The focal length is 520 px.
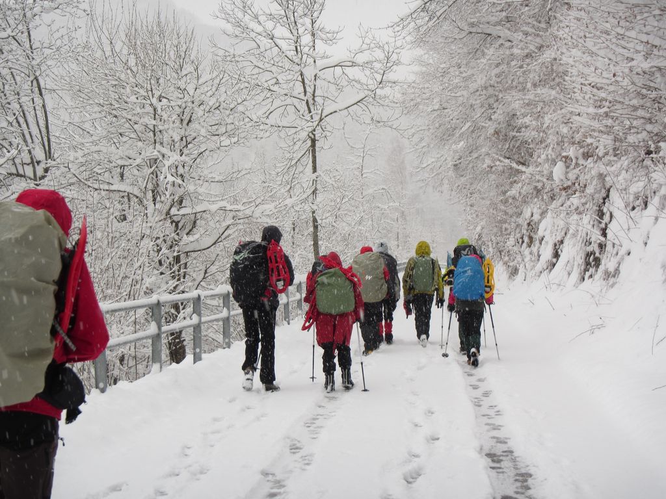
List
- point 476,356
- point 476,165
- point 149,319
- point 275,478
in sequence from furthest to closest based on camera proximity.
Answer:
point 476,165, point 149,319, point 476,356, point 275,478

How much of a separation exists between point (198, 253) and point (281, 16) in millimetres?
7901

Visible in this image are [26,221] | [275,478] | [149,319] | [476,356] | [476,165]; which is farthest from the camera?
[476,165]

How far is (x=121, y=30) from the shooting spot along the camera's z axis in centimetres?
1390

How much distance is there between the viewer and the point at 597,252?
11789 mm

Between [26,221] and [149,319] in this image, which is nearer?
[26,221]

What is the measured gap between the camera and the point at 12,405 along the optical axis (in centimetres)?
229

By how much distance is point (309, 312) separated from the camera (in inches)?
289

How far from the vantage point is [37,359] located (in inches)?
88.0

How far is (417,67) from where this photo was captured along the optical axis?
77.2 ft

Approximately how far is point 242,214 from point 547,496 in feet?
35.7

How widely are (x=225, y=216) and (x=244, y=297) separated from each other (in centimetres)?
884

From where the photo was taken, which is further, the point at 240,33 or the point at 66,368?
the point at 240,33

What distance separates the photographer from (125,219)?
13.5m

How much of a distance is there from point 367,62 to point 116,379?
11.2 metres

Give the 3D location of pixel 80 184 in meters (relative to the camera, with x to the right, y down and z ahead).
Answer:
(-6.20, -1.59, 12.73)

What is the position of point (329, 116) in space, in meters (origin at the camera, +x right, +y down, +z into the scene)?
(-0.11, -4.24, 16.52)

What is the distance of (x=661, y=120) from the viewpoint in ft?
24.2

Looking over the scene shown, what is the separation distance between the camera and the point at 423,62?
20984mm

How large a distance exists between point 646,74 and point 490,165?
1206 centimetres

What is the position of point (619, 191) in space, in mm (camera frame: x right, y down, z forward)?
(5735, -1165, 10367)

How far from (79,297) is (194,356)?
613cm
